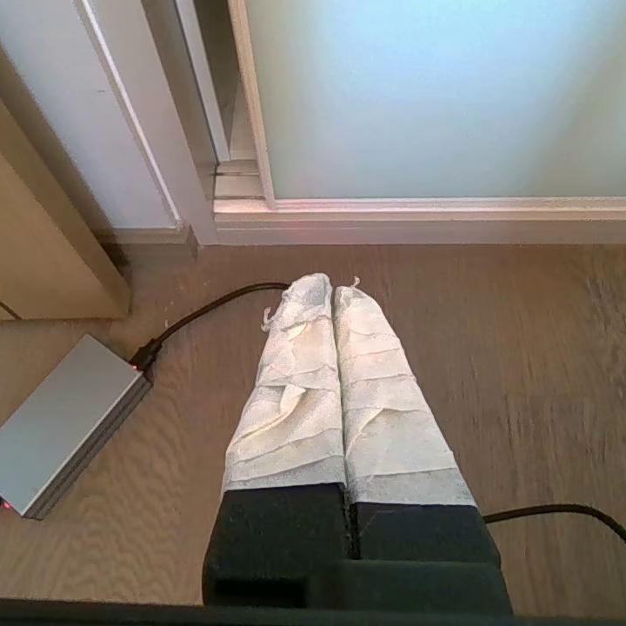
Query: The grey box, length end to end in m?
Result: 0.203
